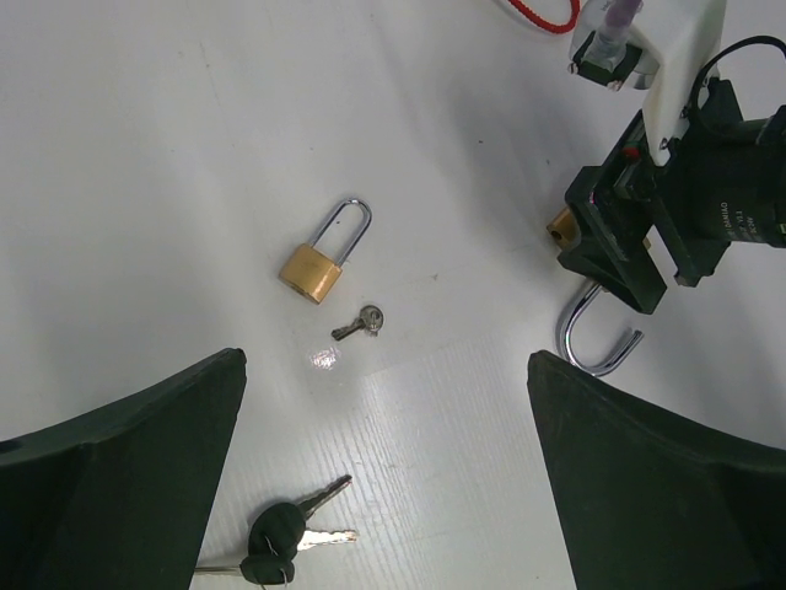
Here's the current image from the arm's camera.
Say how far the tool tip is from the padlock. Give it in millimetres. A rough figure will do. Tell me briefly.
152 mm from the fingertips.

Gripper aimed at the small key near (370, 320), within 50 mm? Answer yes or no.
No.

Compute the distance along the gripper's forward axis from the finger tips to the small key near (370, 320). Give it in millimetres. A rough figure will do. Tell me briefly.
104 mm from the fingertips.

